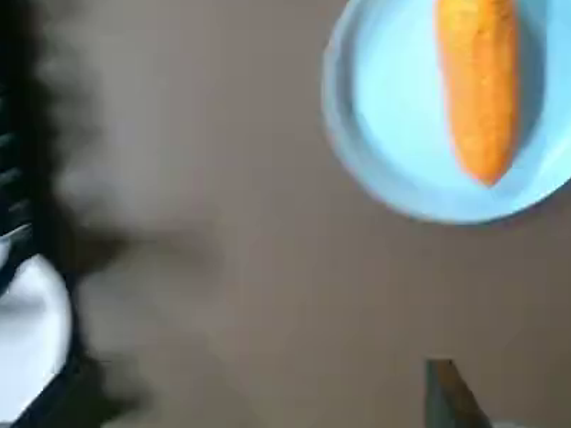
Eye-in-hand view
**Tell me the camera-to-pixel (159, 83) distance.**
approximately 14.0in

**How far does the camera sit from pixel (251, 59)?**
approximately 13.7in

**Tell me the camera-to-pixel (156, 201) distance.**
approximately 15.4in

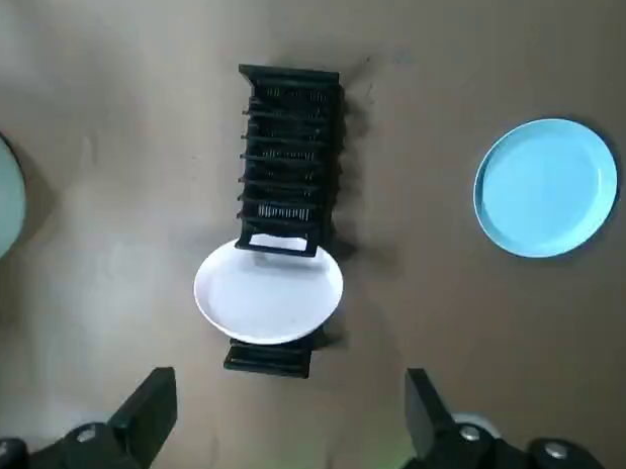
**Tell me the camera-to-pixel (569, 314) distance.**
approximately 22.4in

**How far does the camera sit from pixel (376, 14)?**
approximately 20.0in

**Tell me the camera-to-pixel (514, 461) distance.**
approximately 3.7in

